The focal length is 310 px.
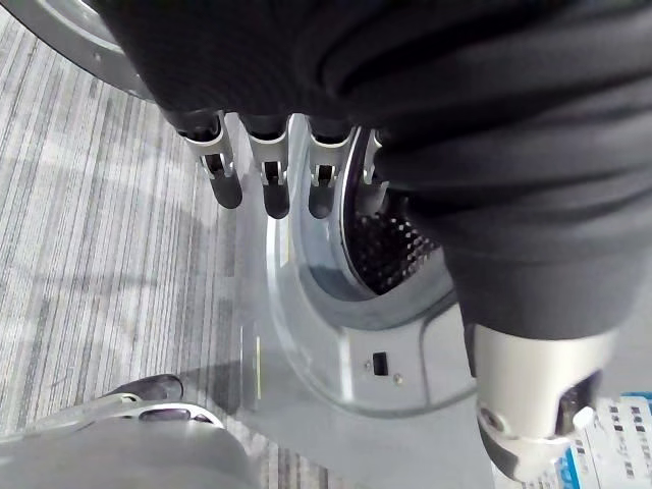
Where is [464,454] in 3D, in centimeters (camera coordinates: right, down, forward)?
(6.6, 9.8, 15.0)

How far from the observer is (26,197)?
21.19 inches

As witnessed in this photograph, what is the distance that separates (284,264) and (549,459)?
15.41 inches

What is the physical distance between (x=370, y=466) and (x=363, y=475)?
1.4 centimetres

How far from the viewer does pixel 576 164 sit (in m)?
0.04

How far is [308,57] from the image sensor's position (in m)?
0.06

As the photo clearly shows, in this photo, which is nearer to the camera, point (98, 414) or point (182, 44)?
point (182, 44)

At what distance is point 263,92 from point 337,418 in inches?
10.45

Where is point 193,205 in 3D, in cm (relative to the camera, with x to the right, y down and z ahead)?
(-29.9, -11.1, 66.6)

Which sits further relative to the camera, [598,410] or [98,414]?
[98,414]

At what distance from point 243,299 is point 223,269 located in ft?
0.25

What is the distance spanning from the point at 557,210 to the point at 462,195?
0.01 m

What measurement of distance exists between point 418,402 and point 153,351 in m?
0.53

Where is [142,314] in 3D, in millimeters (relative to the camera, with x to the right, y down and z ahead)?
(-344, 106, 562)

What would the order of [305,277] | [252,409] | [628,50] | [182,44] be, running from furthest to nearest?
[252,409] > [305,277] > [182,44] > [628,50]

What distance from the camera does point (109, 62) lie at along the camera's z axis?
37.7 cm

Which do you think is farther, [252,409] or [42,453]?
[252,409]

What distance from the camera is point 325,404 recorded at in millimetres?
291

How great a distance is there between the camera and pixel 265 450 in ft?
1.89

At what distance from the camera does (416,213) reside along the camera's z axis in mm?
69

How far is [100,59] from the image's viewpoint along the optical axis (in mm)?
374

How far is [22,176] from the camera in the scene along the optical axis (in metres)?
0.55

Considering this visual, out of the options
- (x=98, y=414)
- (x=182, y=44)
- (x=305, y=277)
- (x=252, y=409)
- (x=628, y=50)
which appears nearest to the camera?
(x=628, y=50)
